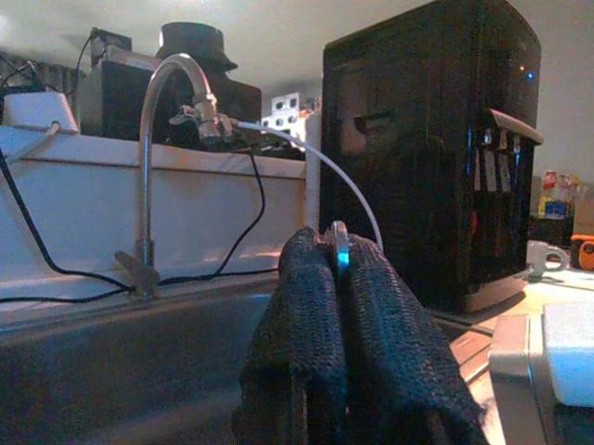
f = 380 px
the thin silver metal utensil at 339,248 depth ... 82 mm
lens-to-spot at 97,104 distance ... 646 mm
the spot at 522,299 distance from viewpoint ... 601 mm
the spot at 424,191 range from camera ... 548 mm
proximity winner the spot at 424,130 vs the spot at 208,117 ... The spot at 208,117
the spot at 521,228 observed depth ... 654 mm
